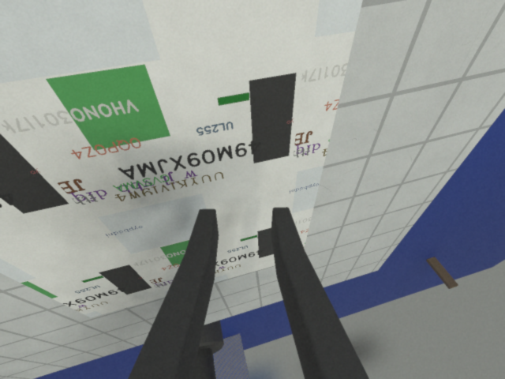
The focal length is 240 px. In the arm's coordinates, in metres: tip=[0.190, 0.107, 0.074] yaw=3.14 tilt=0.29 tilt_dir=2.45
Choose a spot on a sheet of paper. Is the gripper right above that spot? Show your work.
Sheet of paper: pixel (158, 136)
Where the gripper would land: (226, 162)
Error right in the image ≈ -0.030 m
Error up in the image ≈ 0.023 m
Image right, in the arm's axes = (cos(yaw), sin(yaw)) = (cos(3.14), sin(3.14)) = (-1.000, 0.002)
Image up, in the arm's axes = (-sin(yaw), cos(yaw)) = (-0.002, -1.000)
Move = error right × image right + error up × image up = -0.030 × (-1.000, 0.002) + 0.023 × (-0.002, -1.000) = (0.030, -0.023) m
New position = tip + move = (0.190, 0.107) + (0.030, -0.023) = (0.220, 0.084) m
Length of the move = √(0.030² + (-0.023)²) = 0.038 m
Lined up (within 0.02 m)? 0.038 ≥ 0.02, so no
